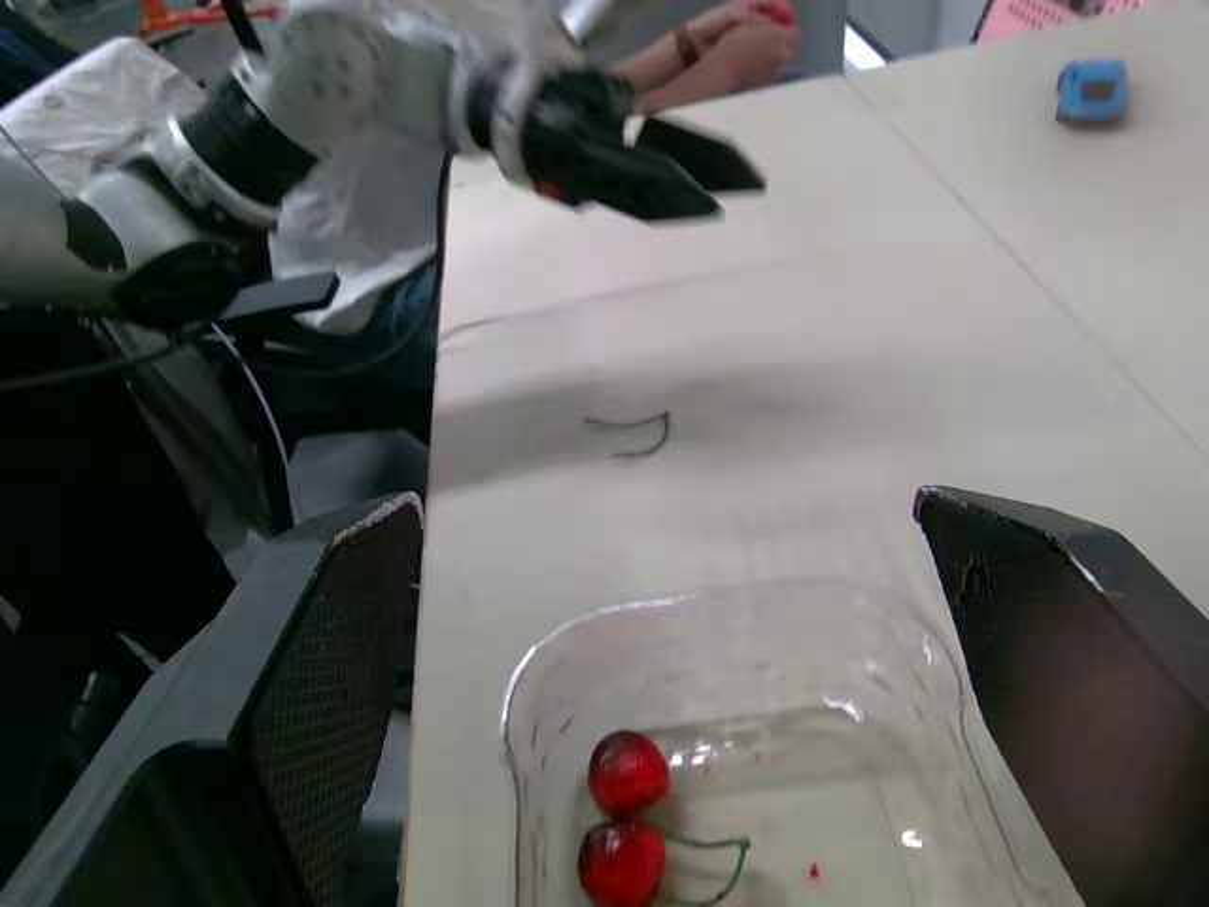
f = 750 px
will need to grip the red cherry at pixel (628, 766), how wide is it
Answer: ~1.2 inches.
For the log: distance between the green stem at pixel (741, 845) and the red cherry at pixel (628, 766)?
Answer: ~2.0 inches.
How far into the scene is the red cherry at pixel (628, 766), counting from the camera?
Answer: ~10.8 inches.
